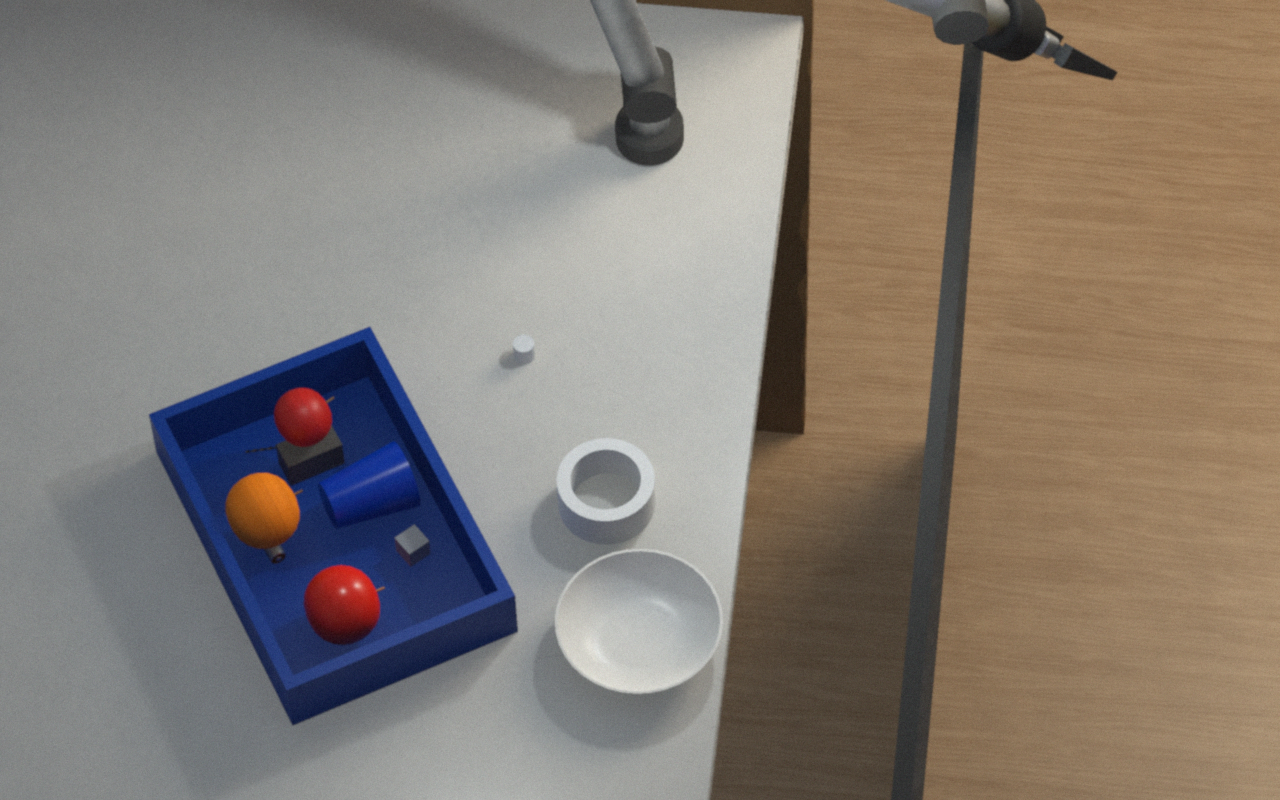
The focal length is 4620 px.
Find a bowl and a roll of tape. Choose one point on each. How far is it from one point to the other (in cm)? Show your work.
Bowl: pixel (638, 621), depth ≈ 490.1 cm
Roll of tape: pixel (606, 462), depth ≈ 499.0 cm
Gap across the image ≈ 17.1 cm
Depth gap = 499.0 - 490.1 = 8.9 cm
Straight-line distance = √(gap across the image² + depth gap²) = √(17.1² + 8.9²) = 19.3 cm
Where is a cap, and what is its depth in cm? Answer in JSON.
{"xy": [523, 349], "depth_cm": 507.1}
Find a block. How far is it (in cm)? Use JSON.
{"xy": [412, 545], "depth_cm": 492.8}
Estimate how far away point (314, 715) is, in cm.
484.7
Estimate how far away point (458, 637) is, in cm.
485.4
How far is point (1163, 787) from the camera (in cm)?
578.9
